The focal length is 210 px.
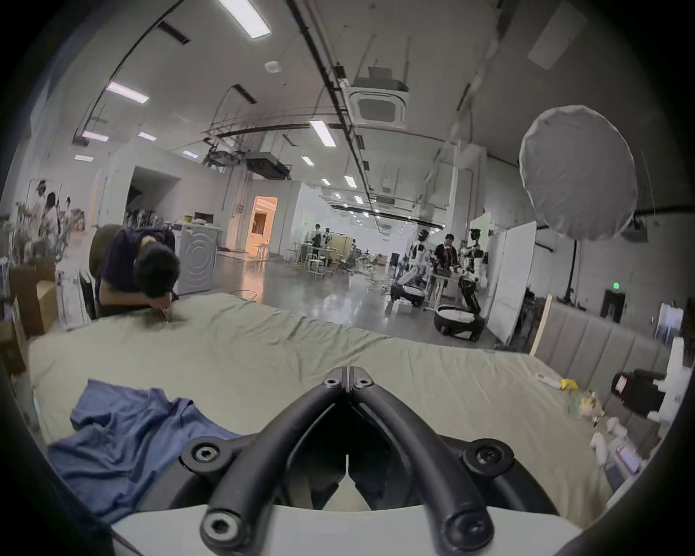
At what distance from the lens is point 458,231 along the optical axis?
5.333m

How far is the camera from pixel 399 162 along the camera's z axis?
6.636 metres

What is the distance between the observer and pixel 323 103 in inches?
146.12

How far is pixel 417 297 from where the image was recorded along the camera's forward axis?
12.735 feet

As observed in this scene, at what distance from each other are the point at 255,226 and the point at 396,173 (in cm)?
572.5

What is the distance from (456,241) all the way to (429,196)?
245.5 cm

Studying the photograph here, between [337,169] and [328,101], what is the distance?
11.569 ft

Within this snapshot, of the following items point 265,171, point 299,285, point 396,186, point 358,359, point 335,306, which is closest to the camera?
point 358,359

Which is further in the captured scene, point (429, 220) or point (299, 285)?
point (429, 220)

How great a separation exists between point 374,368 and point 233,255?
6.662m

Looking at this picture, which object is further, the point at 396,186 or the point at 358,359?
the point at 396,186

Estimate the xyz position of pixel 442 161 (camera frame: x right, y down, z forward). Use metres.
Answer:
(3.187, -3.937, 5.754)

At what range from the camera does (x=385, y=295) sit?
15.115ft

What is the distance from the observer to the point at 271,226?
23.085 ft

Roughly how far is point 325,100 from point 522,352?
624.0 cm

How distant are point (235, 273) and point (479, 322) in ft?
15.010

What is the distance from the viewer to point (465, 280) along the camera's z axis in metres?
2.460

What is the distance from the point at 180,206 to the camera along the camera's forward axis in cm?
497.6

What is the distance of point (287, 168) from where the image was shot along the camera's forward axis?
672.3cm

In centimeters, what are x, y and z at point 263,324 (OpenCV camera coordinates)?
(-36.5, 19.7, 83.6)

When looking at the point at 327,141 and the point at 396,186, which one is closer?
the point at 327,141

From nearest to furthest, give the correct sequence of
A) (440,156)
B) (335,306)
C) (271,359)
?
(271,359)
(335,306)
(440,156)

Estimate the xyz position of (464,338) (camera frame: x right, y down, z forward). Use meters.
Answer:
(1.590, 0.811, 2.438)
